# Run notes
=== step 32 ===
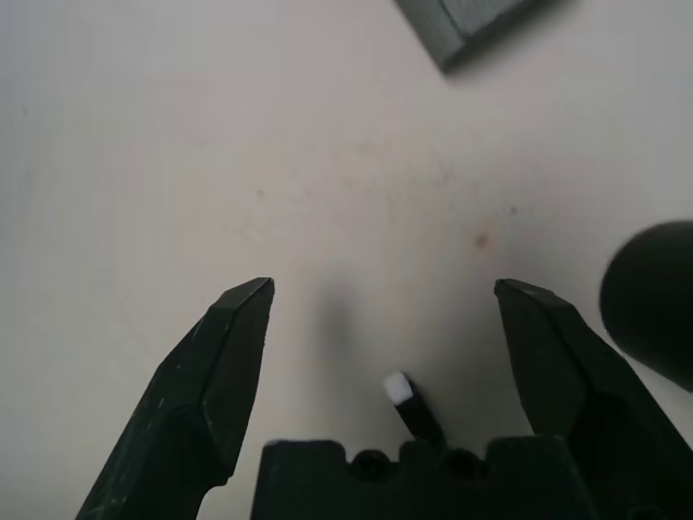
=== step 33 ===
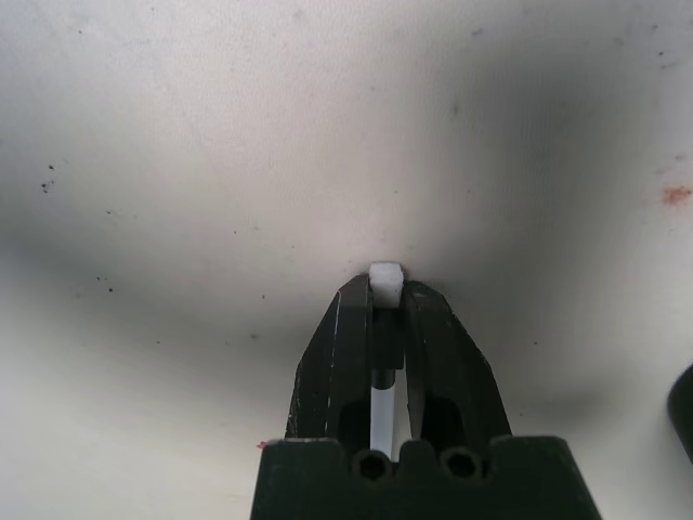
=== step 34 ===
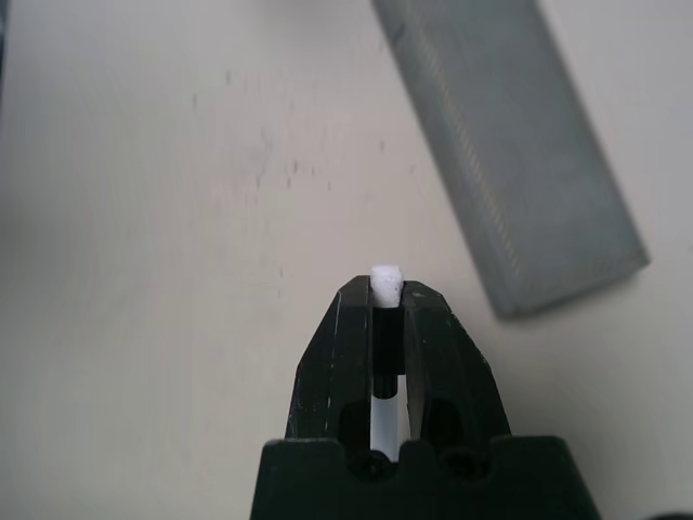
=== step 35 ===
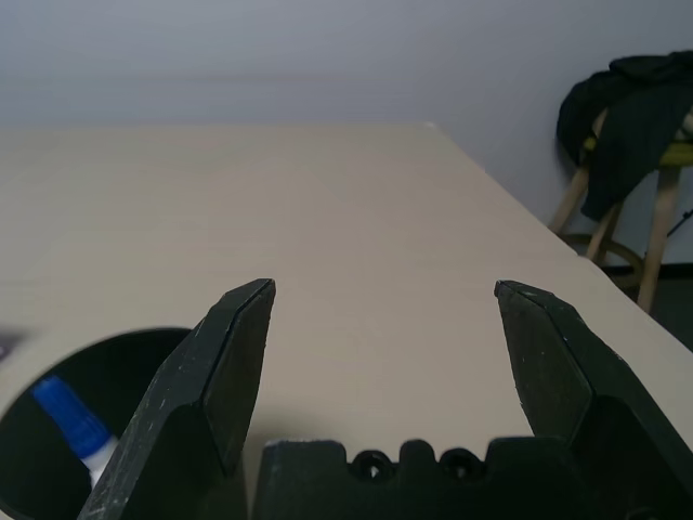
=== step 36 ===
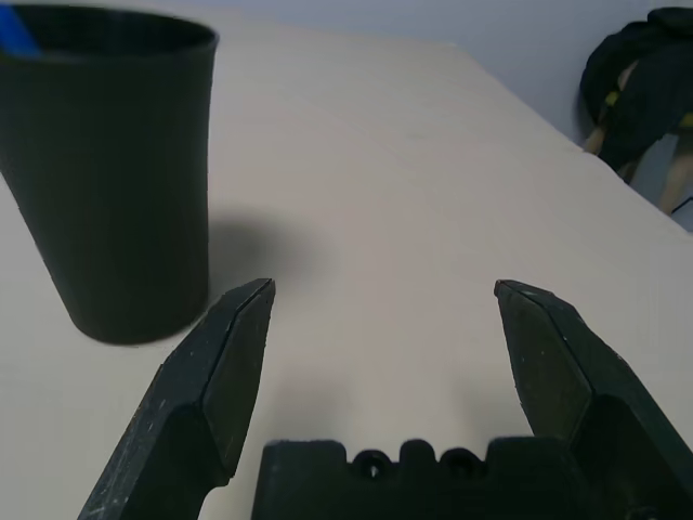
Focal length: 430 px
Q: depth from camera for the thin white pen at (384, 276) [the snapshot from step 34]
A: 11.8 centimetres.
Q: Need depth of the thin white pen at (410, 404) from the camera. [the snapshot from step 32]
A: 17.1 centimetres.
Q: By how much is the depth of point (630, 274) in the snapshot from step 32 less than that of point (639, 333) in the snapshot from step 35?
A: 20.7 centimetres.
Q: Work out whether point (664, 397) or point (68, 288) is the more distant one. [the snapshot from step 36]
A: Point (664, 397).
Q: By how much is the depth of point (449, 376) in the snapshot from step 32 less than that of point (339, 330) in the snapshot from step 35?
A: 18.7 centimetres.
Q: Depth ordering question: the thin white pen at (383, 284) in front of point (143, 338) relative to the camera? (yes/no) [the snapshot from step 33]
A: Yes.
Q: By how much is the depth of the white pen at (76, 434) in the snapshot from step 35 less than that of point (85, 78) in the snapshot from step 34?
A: 4.3 centimetres.
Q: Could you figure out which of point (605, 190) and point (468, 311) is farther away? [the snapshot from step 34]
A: Point (468, 311).
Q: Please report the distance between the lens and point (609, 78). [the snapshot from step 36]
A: 121.6 centimetres.
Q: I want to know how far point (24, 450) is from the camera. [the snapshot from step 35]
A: 14.4 centimetres.
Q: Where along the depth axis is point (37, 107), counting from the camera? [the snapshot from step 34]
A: 19.6 centimetres.
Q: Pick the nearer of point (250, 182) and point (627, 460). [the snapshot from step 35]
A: Point (627, 460).
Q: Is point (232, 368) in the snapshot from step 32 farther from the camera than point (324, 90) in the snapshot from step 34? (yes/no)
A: No.
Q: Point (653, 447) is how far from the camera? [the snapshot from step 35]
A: 6.7 centimetres.
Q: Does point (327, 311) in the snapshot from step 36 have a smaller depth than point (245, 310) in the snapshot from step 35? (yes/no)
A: No.
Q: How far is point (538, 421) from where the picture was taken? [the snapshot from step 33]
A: 12.7 centimetres.
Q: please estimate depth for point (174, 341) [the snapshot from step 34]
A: 18.3 centimetres.
